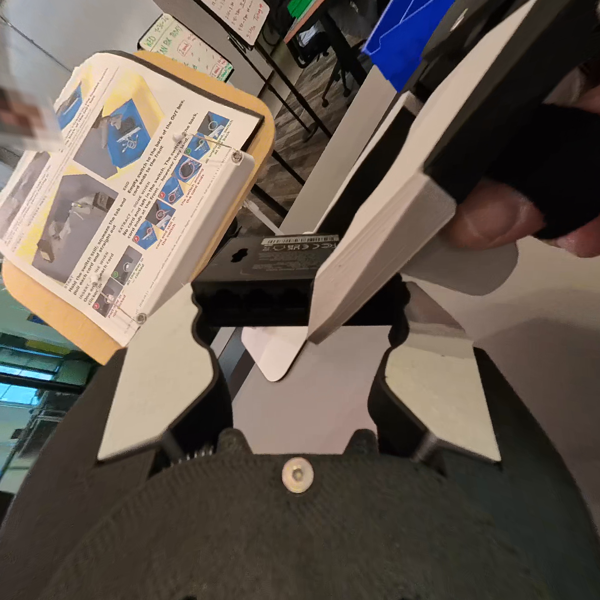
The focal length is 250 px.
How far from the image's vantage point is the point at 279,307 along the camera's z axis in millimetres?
105

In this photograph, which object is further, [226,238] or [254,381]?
[226,238]

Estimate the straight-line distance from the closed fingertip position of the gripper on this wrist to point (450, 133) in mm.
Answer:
96

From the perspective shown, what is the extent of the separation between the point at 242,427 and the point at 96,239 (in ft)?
0.984

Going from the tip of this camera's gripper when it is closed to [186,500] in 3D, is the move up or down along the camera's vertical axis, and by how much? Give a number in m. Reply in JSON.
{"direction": "down", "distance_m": 0.047}

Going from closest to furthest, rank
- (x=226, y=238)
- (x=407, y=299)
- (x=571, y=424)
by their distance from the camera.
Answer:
(x=407, y=299) → (x=571, y=424) → (x=226, y=238)

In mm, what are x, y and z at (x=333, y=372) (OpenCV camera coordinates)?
(37, 81, 279)

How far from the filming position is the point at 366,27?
7.011 ft

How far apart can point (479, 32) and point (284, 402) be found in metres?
0.325

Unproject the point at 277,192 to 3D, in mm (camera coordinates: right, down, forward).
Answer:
(-243, -1183, 2774)

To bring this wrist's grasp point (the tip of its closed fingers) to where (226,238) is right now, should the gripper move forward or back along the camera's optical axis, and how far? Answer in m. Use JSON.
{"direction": "forward", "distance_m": 1.372}

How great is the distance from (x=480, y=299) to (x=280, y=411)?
0.803 ft

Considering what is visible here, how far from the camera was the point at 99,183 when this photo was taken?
295mm

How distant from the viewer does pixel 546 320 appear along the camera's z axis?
170 millimetres

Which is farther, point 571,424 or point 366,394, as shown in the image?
point 366,394

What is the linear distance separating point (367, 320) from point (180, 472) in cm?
8.1

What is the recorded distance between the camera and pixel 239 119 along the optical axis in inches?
10.67

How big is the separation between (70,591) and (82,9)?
5.136 metres

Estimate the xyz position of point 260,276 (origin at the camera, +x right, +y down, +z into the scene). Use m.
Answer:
(-0.016, -0.009, 0.101)

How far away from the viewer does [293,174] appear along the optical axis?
1516 mm

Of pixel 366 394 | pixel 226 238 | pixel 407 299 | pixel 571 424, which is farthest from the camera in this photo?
pixel 226 238

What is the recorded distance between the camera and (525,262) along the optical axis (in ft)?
0.631

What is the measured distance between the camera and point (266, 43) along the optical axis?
4057 millimetres

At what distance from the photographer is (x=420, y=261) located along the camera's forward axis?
8.3 cm

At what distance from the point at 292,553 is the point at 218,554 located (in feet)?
0.039

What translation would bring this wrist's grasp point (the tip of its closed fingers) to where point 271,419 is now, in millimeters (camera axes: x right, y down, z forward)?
(-37, 161, 176)

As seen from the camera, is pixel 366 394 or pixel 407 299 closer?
pixel 407 299
